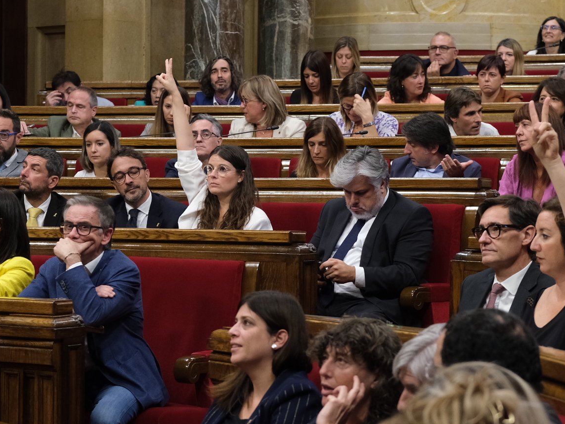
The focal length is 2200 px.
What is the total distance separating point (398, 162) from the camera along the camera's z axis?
8725mm

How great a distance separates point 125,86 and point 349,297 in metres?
8.77

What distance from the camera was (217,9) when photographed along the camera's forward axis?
54.7ft

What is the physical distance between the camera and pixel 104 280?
240 inches

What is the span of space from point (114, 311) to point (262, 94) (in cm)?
499

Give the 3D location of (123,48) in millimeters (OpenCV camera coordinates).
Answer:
(-1308, -1339, 18045)

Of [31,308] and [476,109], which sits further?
[476,109]

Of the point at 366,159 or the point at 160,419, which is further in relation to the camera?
the point at 366,159

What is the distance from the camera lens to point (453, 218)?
287 inches

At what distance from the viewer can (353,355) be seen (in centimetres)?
411

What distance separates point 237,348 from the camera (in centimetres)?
470

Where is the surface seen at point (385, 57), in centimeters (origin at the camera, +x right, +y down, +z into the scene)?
(83, -125, 1786)

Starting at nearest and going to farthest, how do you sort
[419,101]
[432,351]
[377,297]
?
[432,351] → [377,297] → [419,101]

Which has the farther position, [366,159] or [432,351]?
[366,159]

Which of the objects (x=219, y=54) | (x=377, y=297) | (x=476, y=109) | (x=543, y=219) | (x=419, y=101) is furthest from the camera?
(x=219, y=54)

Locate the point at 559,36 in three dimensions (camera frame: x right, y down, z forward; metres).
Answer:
(1.96, -1.24, 15.55)

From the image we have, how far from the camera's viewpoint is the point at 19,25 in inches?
725

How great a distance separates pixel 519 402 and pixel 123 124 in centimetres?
1080

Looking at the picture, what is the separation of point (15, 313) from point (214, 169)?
6.66 ft

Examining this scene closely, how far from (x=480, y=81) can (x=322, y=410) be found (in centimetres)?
804

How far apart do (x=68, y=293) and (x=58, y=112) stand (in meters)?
7.62

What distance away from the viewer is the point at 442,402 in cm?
206

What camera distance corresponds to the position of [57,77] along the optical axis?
1441 centimetres
